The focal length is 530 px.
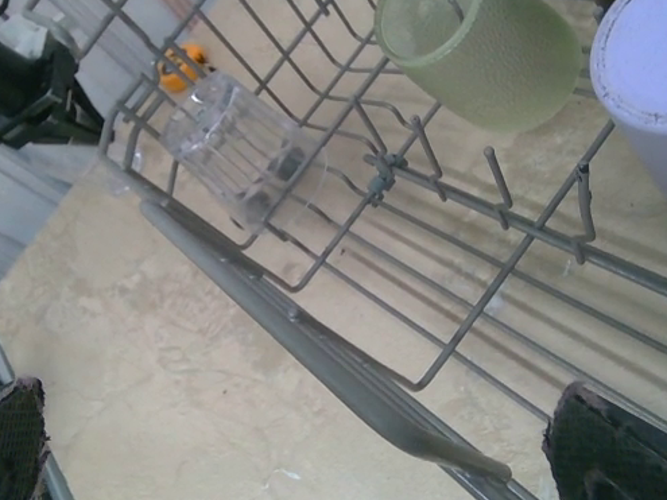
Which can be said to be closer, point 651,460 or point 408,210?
point 651,460

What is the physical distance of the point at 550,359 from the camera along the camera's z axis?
0.296 metres

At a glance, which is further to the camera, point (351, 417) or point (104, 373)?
point (104, 373)

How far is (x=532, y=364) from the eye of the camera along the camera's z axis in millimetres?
300

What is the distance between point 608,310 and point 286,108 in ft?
1.072

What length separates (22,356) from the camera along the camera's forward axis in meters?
0.538

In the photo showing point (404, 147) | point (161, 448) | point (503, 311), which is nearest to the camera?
point (503, 311)

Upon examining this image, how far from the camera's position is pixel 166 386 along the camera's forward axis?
420 mm

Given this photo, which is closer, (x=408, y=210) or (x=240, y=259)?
(x=240, y=259)

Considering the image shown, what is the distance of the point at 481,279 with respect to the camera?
336 millimetres

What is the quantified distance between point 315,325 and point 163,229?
6.7 cm

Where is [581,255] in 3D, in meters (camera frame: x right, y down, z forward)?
(0.127, 0.002, 0.282)

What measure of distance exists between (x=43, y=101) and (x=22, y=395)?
432 mm

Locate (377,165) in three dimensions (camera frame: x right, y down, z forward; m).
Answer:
(0.030, -0.058, 0.361)

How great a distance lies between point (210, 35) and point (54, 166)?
281 mm

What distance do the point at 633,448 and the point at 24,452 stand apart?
9.2cm

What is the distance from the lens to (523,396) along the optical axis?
0.295 metres

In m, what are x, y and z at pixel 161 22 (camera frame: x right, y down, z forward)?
(-0.241, -0.318, 0.712)

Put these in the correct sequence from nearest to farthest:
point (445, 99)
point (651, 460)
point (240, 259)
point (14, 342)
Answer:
1. point (651, 460)
2. point (240, 259)
3. point (445, 99)
4. point (14, 342)

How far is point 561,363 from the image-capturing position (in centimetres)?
29.2

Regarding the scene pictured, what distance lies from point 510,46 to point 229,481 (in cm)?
31.2

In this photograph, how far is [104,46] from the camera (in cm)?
67.7

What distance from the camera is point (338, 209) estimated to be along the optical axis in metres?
0.415
